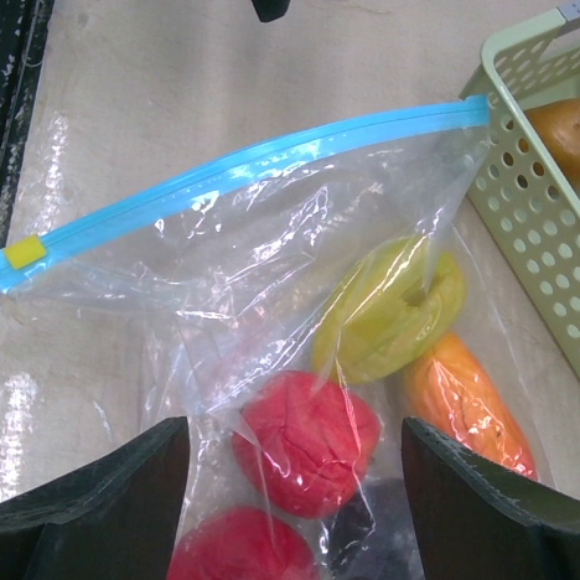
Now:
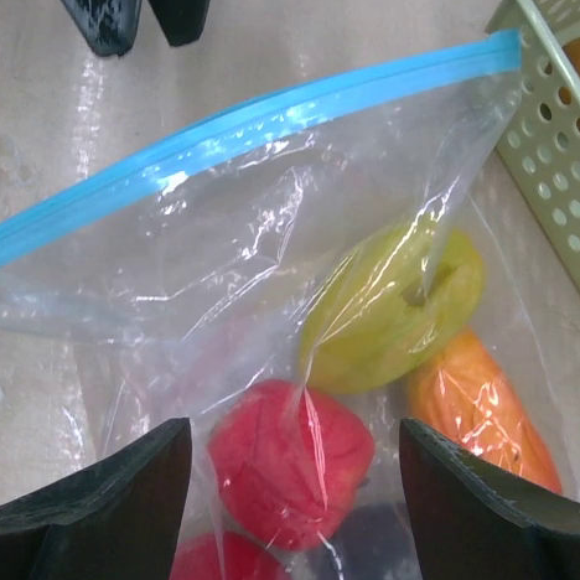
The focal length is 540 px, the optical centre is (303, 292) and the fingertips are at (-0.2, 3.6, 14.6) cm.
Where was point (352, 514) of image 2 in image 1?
[363, 485]
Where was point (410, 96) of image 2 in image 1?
[405, 138]
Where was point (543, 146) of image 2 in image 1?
[505, 187]
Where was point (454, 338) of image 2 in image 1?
[443, 337]
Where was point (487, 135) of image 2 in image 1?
[464, 175]
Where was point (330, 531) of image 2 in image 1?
[349, 491]
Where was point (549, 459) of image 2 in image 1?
[525, 440]
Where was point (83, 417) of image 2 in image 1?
[112, 410]
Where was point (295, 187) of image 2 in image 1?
[317, 204]
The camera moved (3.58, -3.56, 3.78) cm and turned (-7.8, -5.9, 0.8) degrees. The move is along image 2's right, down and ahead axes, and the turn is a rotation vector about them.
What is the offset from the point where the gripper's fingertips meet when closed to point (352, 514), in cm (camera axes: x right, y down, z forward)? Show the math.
In image 1: (363, 485)
Lens distortion: small
With the camera's turn undone = (363, 485) rotated by (7.8, 5.9, -0.8) degrees = (419, 407)
Parallax in y = 407 - 514 = -107 px
Pixels from centre = 407 - 292 = 115 px
Depth = (focal length * move down - pixels from centre * move ahead) / parallax = (540 * (-3.56) - 115 * 3.78) / (-107) = (-1922.4 - 434.7) / (-107) = -2357.1 / (-107) = 22.0 cm
Right of the camera = (x - centre x) * depth / focal length = (352 - 303) * 22.0 / 540 = 2.0 cm
Down from the camera = (y - centre y) * depth / focal length = (514 - 292) * 22.0 / 540 = 9.0 cm
Offset = (right, down, depth) - fingertips = (2.0, 9.0, 22.0) - (-0.2, 3.6, 14.6) = (2.2, 5.4, 7.4) cm
Between the fingers? no
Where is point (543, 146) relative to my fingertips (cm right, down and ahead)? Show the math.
In image 1: (505, 187)
Lens distortion: small
With the camera's turn undone = (505, 187) rotated by (7.8, 5.9, -0.8) degrees = (578, 98)
Parallax in y = 98 - 146 = -48 px
Pixels from centre = 98 - 292 = -194 px
Depth = (focal length * move down - pixels from centre * move ahead) / parallax = (540 * (-3.56) - (-194) * 3.78) / (-48) = (-1922.4 - (-733.32)) / (-48) = -1189.08 / (-48) = 24.8 cm
Right of the camera = (x - centre x) * depth / focal length = (543 - 303) * 24.8 / 540 = 11.0 cm
Down from the camera = (y - centre y) * depth / focal length = (146 - 292) * 24.8 / 540 = -6.7 cm
Offset = (right, down, depth) - fingertips = (11.0, -6.7, 24.8) - (-0.2, 3.6, 14.6) = (11.2, -10.3, 10.2) cm
Between the fingers? no
